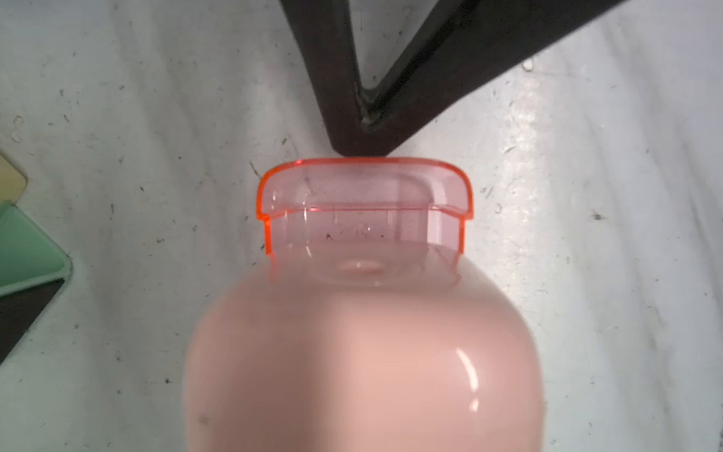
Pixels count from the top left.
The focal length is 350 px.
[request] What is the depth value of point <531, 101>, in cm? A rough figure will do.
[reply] 12
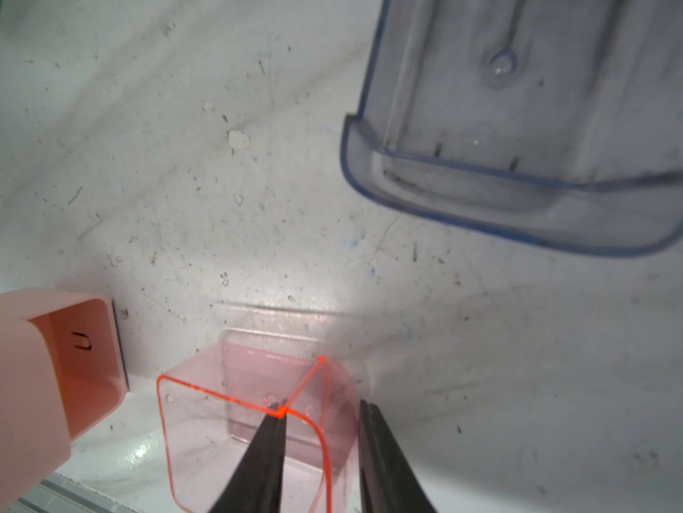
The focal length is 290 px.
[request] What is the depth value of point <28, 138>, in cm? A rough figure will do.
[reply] 12
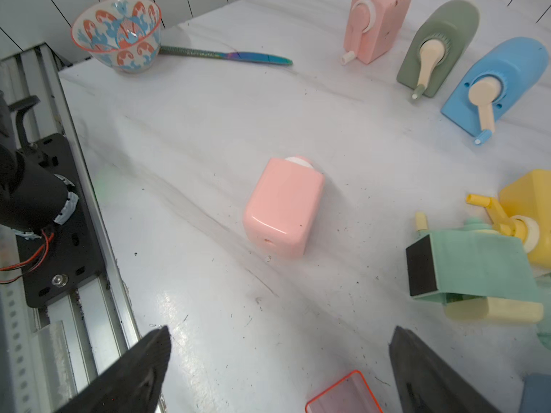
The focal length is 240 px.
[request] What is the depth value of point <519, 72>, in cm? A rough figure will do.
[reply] 23
